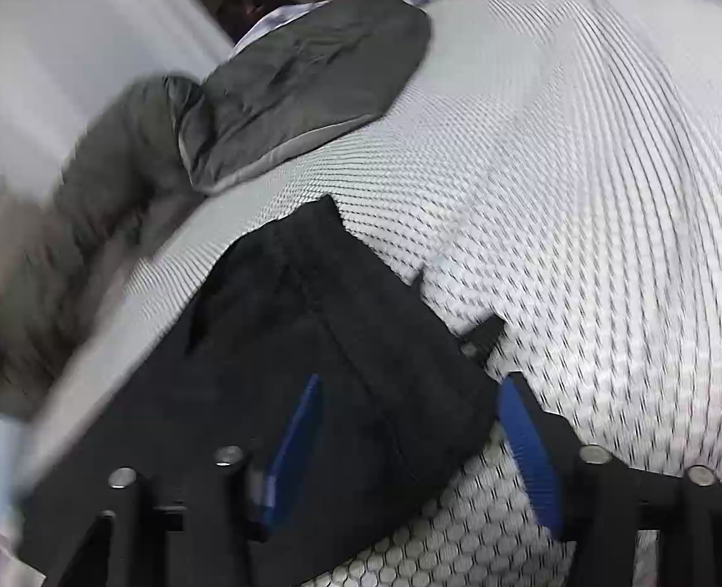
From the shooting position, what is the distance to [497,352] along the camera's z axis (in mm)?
180

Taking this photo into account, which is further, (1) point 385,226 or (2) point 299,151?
(2) point 299,151

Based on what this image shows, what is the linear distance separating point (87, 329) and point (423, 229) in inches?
34.13

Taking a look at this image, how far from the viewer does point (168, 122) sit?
0.716 meters

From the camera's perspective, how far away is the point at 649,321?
13.9 cm

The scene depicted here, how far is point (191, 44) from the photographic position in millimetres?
1423

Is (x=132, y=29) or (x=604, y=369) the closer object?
(x=604, y=369)

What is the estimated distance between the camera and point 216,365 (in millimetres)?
279

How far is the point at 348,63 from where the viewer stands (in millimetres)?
647

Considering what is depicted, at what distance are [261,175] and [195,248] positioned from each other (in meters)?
0.172

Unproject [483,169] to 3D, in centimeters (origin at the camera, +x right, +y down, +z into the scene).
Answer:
(9.4, -9.8, 28.0)

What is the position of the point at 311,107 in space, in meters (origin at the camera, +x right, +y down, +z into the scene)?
(-0.088, -0.304, 0.580)

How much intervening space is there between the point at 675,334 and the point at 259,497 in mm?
170

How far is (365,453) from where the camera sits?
0.553 ft

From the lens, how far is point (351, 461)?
17.0 cm

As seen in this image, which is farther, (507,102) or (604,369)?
(507,102)

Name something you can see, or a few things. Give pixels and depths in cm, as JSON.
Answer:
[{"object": "dark duvet", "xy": [306, 74], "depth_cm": 72.2}, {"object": "black pants", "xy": [343, 355], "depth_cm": 20.8}]

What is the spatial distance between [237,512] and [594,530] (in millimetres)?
69
